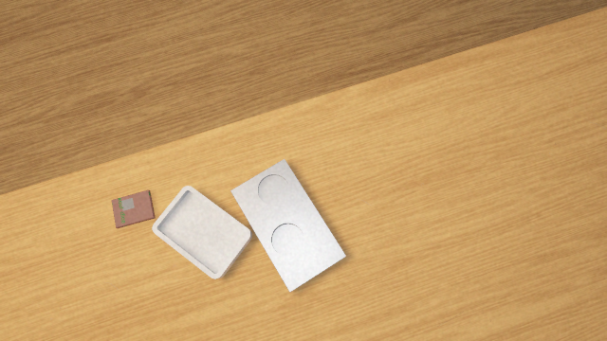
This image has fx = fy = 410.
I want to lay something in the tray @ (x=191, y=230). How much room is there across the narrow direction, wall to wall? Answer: 65 millimeters
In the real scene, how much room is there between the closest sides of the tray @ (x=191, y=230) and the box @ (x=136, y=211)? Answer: 10 millimeters
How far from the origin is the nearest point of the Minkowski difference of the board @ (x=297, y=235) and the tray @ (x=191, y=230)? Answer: 4 millimeters
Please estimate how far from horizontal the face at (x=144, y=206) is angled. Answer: 0°
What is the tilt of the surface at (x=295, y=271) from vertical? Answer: 90°
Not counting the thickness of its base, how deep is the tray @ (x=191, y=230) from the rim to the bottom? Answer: 12 millimeters
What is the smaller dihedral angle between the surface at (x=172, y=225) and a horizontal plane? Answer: 0°
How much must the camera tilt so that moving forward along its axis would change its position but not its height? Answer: 75°
